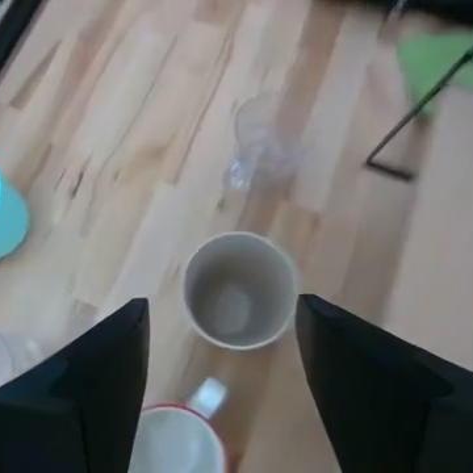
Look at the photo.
> If a printer prints this photo starting from its top edge, which of the beige mug located at (242,289) or the white mug located at (178,451) gets printed first? Answer in JSON.
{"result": "the beige mug"}
> Sorting the white mug located at (178,451) and the beige mug located at (242,289) by pixel row counted from the top, smallest first, which ends up first in the list: the beige mug located at (242,289) or the white mug located at (178,451)? Answer in JSON.
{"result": "the beige mug"}
